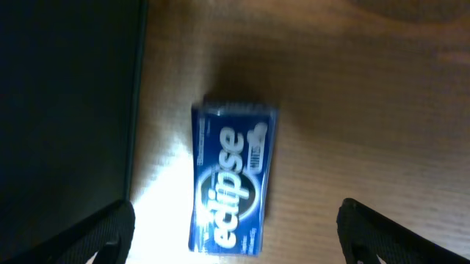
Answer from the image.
### From the wrist camera view, how far is the blue packet @ <233, 127> from the fingertips? (Unit: meters)
0.038

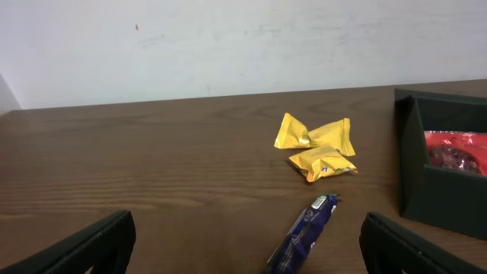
### From the wrist camera view, how far is the shiny blue plastic snack packet @ <288, 258> from the fingertips? (Unit: meters)
0.145

